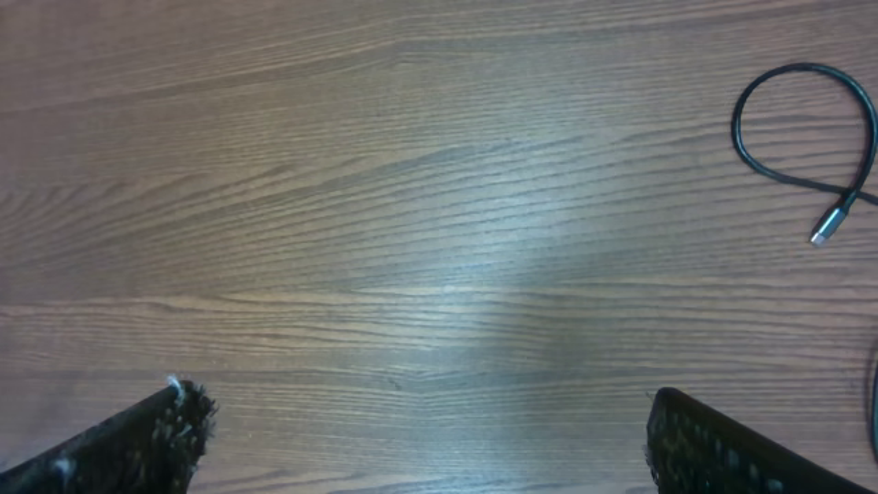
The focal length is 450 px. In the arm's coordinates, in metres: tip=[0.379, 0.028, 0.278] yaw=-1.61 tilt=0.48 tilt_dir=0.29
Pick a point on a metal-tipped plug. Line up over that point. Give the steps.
Metal-tipped plug: pixel (830, 221)
Where the gripper would land: (494, 295)
Gap right in the image ~ 0.248 m
Gap up in the image ~ 0.059 m
Image right, in the arm's axes = (cos(yaw), sin(yaw)) = (cos(-1.61), sin(-1.61)) = (-0.039, -0.999)
Image up, in the arm's axes = (-sin(yaw), cos(yaw)) = (0.999, -0.039)
Move = gap right * image right + gap up * image up = 0.248 * (-0.039, -0.999) + 0.059 * (0.999, -0.039) = (0.049, -0.250) m
New position = tip + move = (0.379, 0.028) + (0.049, -0.250) = (0.428, -0.222) m
Distance to move = sqrt(0.049**2 + (-0.250)**2) = 0.255 m
Lined up before moving (within 0.02 m)? 0.255 >= 0.02, so no
